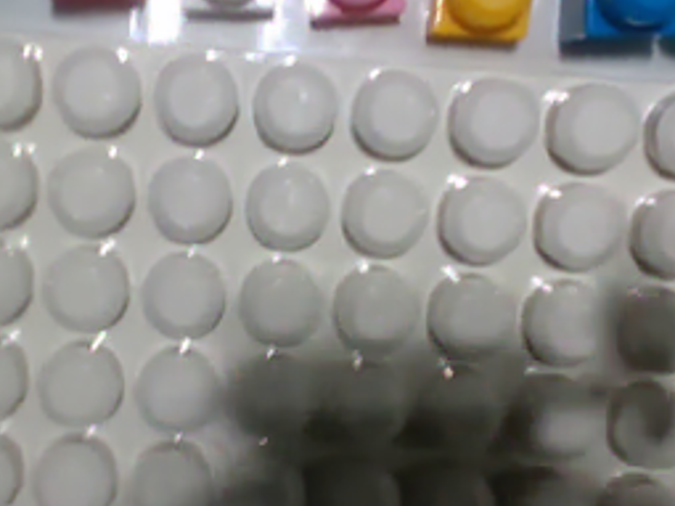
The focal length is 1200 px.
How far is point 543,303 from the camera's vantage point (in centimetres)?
39.9

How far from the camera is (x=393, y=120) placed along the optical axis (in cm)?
38.5

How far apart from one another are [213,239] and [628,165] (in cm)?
13.8

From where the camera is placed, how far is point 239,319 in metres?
0.394

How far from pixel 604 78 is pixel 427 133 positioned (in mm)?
73

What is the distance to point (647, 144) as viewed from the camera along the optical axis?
39.6cm

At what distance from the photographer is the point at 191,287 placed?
385mm

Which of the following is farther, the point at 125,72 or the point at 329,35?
the point at 329,35

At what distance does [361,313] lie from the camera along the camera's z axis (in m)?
0.393

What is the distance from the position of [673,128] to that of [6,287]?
0.218 meters

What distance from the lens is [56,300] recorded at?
0.380 meters

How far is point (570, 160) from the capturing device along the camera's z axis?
390mm

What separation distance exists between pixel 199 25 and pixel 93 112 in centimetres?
5.6

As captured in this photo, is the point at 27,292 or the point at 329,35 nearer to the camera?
the point at 27,292

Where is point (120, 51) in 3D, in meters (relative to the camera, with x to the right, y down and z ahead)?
(-0.070, -0.065, 0.384)

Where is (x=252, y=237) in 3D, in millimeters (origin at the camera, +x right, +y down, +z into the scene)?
(-28, -5, 393)

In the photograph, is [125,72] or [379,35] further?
[379,35]

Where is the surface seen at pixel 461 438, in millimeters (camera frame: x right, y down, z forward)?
(41, 62, 400)

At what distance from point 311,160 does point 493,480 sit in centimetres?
12.4

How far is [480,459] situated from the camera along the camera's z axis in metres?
0.404
